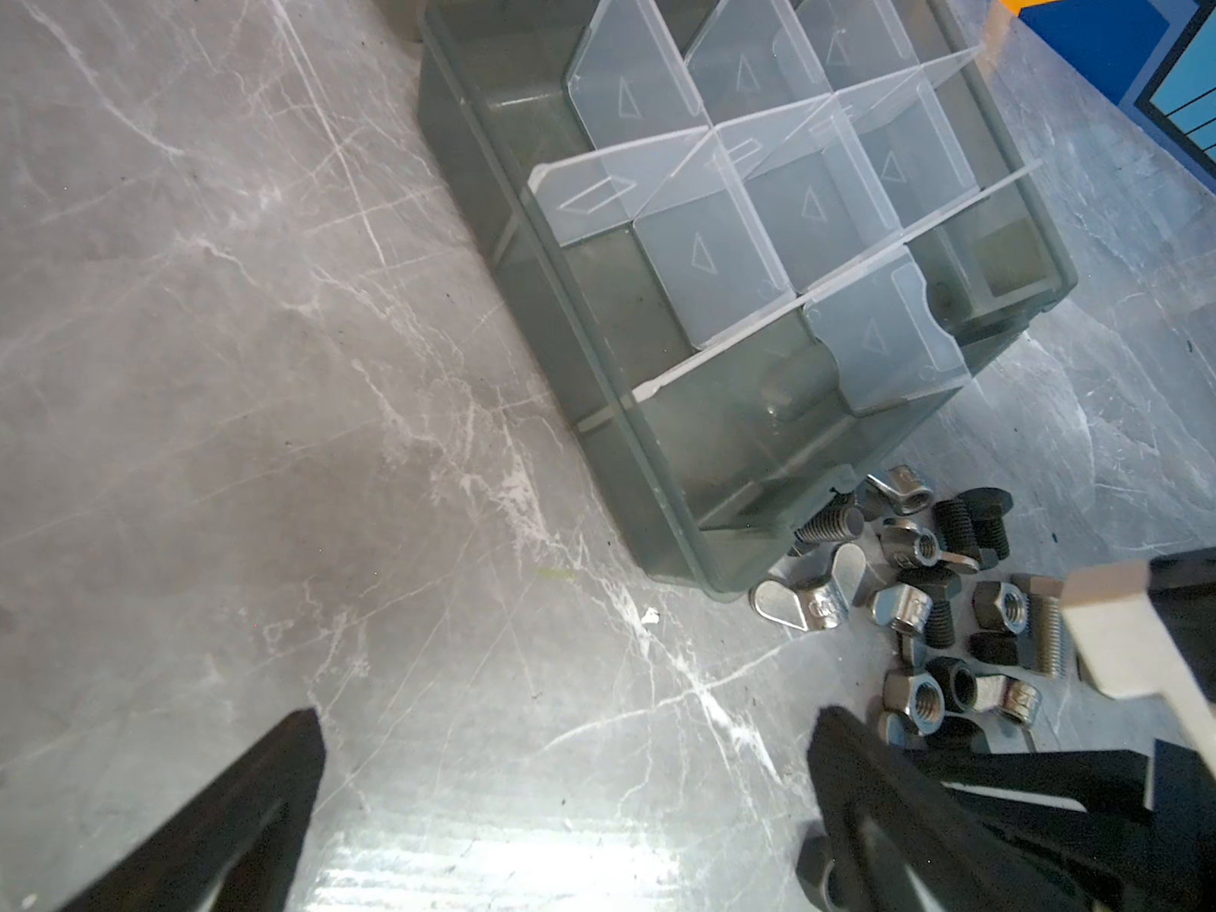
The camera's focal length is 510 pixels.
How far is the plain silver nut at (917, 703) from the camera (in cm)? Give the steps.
Real size: about 2.9 cm
Edges: (883, 701), (944, 705)
Size in pixels = sqrt((944 - 883)^2 + (705 - 701)^2) = 61 px
Depth = focal length * real size / size in pixels = 510 * 2.9 / 61 = 24.2 cm
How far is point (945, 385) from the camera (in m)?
0.216
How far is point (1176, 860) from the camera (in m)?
0.146
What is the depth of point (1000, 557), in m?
0.273
